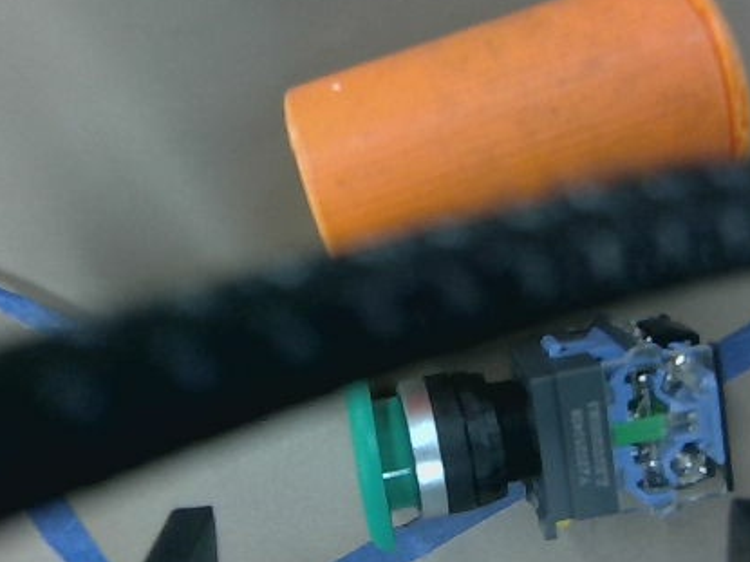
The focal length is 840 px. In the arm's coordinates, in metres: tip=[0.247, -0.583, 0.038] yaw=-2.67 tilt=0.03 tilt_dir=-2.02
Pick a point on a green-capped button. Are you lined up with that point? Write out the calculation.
Green-capped button: pixel (541, 445)
Spot straight below the gripper: (461, 499)
Error right in the image ≈ 0.017 m
Error up in the image ≈ 0.011 m
Image right, in the arm's axes = (cos(yaw), sin(yaw)) = (cos(-2.67), sin(-2.67)) = (-0.891, -0.454)
Image up, in the arm's axes = (-sin(yaw), cos(yaw)) = (0.454, -0.891)
Move = error right × image right + error up × image up = 0.017 × (-0.891, -0.454) + 0.011 × (0.454, -0.891) = (-0.010, -0.018) m
New position = tip + move = (0.247, -0.583) + (-0.010, -0.018) = (0.237, -0.601) m
Length of the move = √((-0.010)² + (-0.018)²) = 0.021 m
Lined up (within 0.02 m)? 0.021 ≥ 0.02, so no
